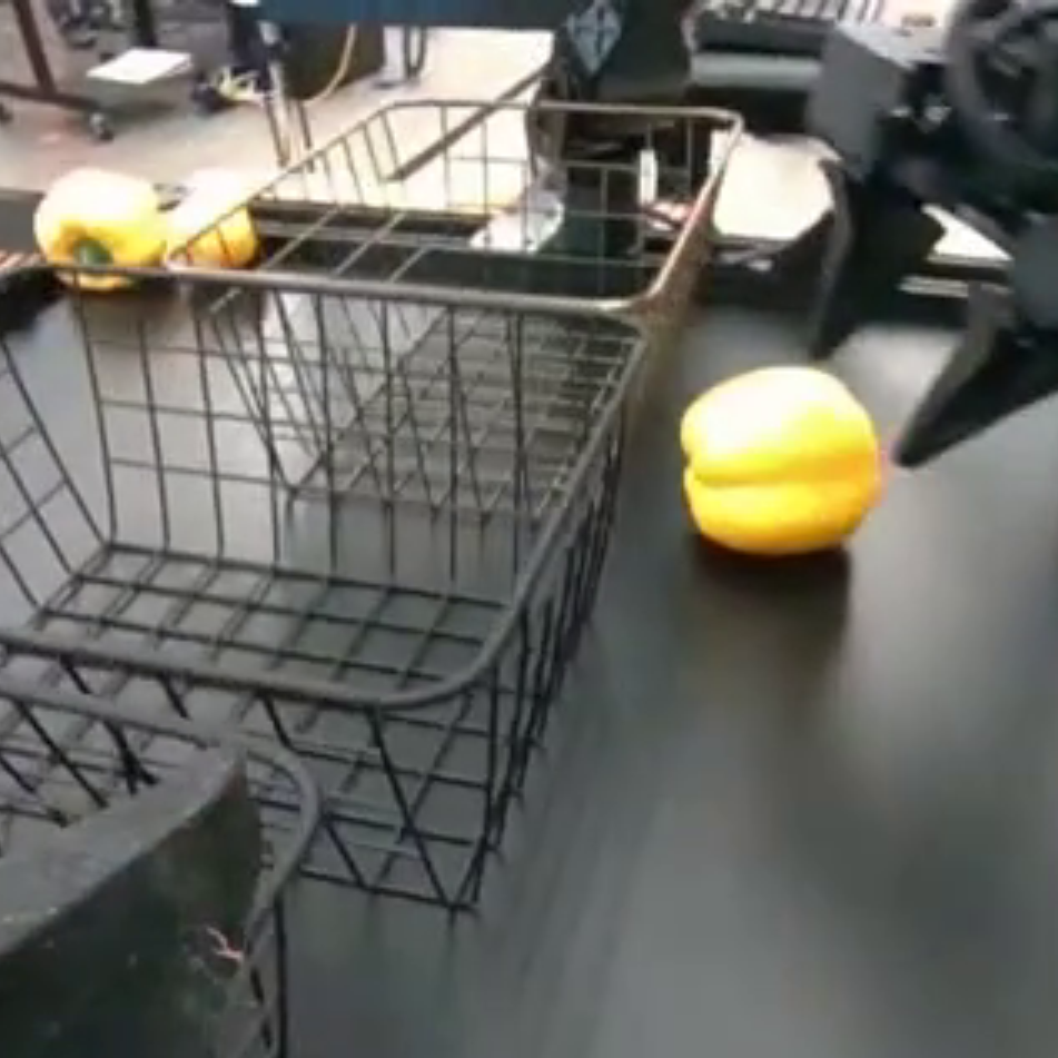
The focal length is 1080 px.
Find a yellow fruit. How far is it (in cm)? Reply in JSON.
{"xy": [779, 438], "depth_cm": 45.3}
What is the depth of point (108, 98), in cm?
429.9
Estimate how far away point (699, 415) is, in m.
0.471
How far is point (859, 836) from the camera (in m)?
0.375
